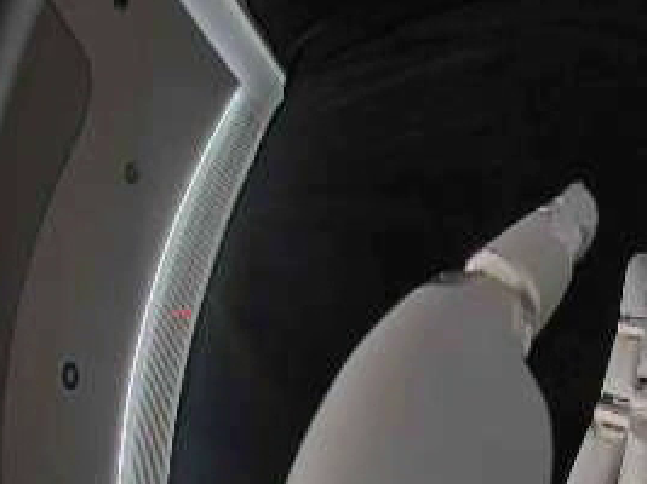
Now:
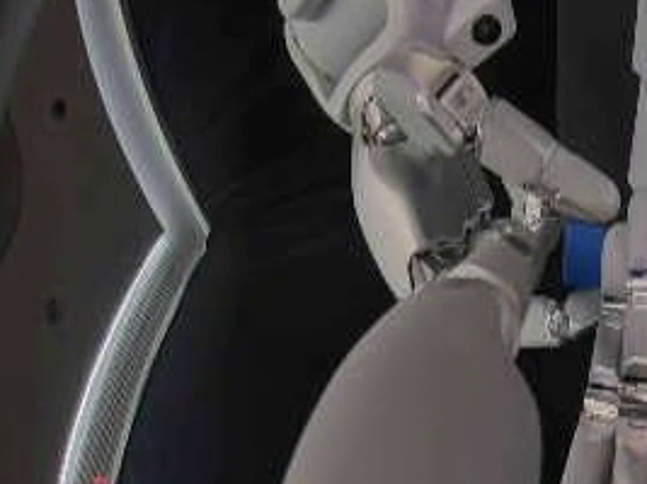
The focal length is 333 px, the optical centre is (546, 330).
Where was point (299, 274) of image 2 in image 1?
[379, 105]
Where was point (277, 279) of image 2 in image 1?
[357, 112]
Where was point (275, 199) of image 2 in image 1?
[352, 41]
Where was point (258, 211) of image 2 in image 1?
[335, 55]
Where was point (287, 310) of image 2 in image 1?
[367, 139]
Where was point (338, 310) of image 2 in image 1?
[417, 134]
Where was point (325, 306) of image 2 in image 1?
[405, 131]
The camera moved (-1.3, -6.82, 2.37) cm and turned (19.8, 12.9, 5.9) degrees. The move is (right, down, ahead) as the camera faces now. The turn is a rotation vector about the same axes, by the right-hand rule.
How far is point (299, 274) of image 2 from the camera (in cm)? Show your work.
Match in image 1: (379, 105)
Lens distortion: too large to triangulate
Depth ~ 101.1 cm
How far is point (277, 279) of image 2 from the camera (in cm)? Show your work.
Match in image 1: (357, 112)
Lens distortion: too large to triangulate
Depth ~ 100.1 cm
